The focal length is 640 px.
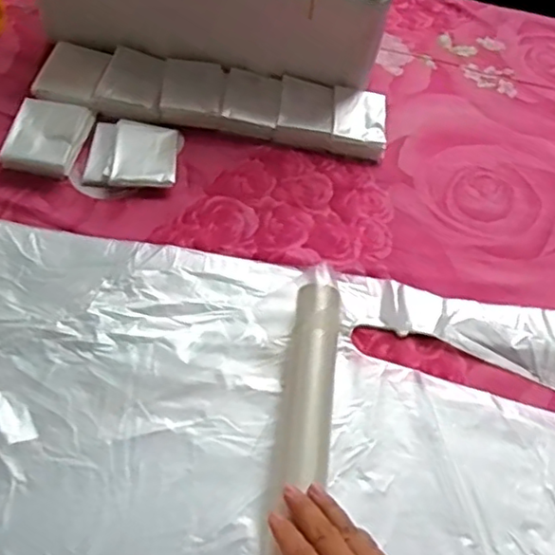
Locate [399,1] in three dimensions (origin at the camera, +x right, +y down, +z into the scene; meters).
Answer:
(0.183, -0.414, 0.903)

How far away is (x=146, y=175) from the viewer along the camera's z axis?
661 millimetres

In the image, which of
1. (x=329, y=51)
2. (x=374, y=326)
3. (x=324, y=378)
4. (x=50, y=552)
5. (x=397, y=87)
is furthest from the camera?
(x=397, y=87)

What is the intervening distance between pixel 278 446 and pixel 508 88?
1.885 feet

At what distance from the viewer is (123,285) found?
0.597m

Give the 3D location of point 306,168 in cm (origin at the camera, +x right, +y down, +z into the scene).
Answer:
(3.4, -12.3, 70.7)

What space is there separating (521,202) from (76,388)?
0.498 meters

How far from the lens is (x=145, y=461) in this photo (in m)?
0.522

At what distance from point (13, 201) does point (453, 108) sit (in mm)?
526

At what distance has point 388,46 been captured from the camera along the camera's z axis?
0.844m

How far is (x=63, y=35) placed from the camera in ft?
2.436

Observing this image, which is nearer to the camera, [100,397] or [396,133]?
[100,397]

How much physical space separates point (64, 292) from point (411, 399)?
1.042 ft

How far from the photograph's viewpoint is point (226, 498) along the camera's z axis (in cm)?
51.4

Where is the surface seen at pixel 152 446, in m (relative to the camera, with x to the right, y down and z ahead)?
(-0.096, 0.129, 0.528)

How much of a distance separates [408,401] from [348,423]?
0.057 metres

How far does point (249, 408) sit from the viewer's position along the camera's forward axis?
0.550m

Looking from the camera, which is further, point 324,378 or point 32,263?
point 32,263

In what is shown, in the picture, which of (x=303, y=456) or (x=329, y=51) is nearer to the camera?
(x=303, y=456)

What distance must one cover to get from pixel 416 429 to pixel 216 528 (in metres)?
0.177

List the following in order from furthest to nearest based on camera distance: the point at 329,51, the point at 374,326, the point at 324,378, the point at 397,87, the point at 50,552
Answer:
the point at 397,87 > the point at 329,51 > the point at 374,326 > the point at 324,378 > the point at 50,552

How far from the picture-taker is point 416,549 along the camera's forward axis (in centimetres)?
50.0

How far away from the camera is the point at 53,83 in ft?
2.306
